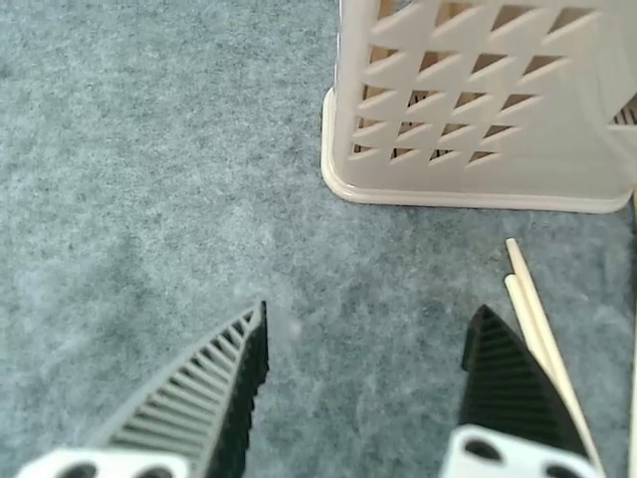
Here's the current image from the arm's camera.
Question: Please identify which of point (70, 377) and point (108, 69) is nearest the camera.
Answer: point (70, 377)

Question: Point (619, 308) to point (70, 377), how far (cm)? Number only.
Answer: 21.1

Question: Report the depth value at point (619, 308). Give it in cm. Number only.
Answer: 17.6

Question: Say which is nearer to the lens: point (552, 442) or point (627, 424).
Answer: point (552, 442)

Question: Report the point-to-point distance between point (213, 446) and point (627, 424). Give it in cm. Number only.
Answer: 15.5

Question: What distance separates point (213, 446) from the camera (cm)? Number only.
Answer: 7.8

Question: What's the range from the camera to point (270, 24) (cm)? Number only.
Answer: 24.5

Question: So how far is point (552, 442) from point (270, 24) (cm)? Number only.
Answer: 23.6

